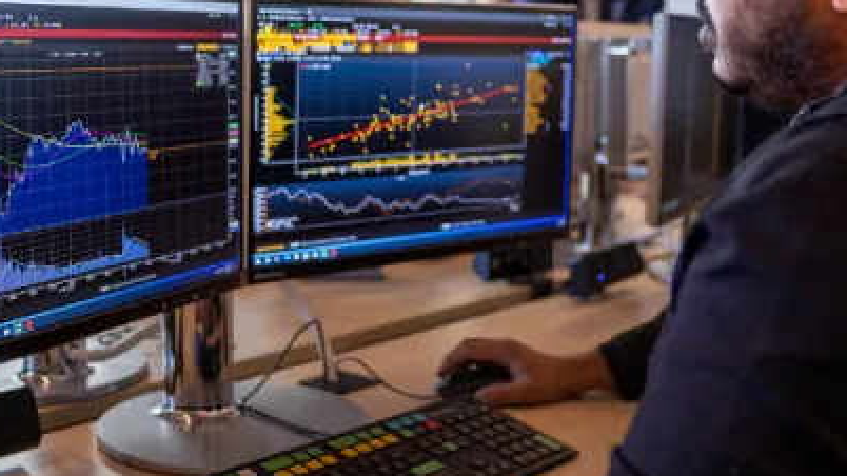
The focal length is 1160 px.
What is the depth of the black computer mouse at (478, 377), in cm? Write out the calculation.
Opposite edges: (436, 391), (505, 366)
Real size ≈ 9.4 cm
Size in pixels = sqrt((505 - 436)^2 + (391 - 366)^2) = 73 px
Distance from the camera = focal length * real size / size in pixels = 1160 * 9.4 / 73 = 149.4 cm
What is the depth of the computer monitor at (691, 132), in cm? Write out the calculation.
Opposite edges: (688, 14), (681, 217)
Real size ≈ 36.1 cm
Size in pixels = sqrt((688 - 681)^2 + (217 - 14)^2) = 203 px
Distance from the camera = focal length * real size / size in pixels = 1160 * 36.1 / 203 = 206.3 cm
